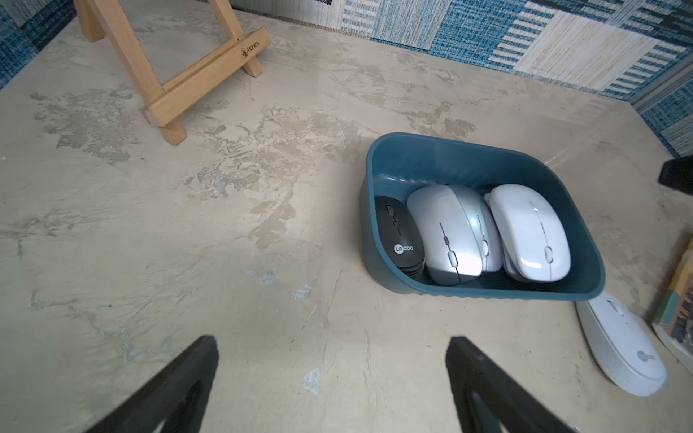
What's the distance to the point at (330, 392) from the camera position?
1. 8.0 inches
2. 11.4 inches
1.
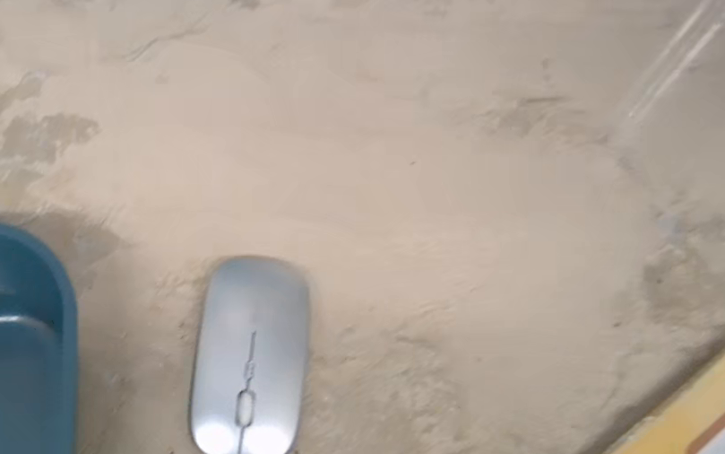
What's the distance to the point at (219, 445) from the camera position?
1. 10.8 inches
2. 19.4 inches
1.
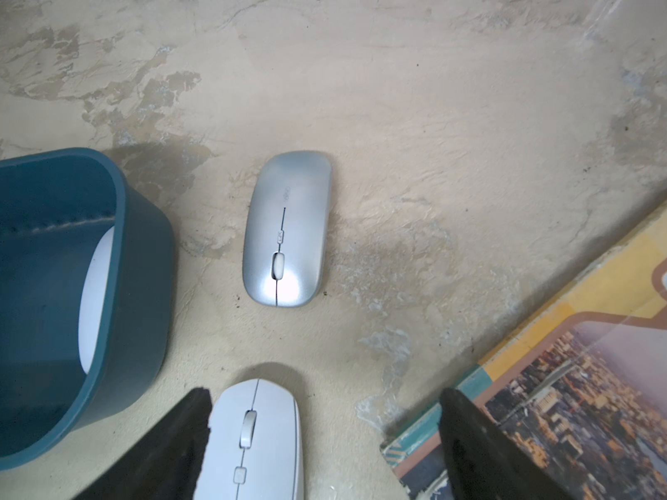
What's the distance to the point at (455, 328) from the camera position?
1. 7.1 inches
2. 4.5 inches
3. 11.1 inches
1.
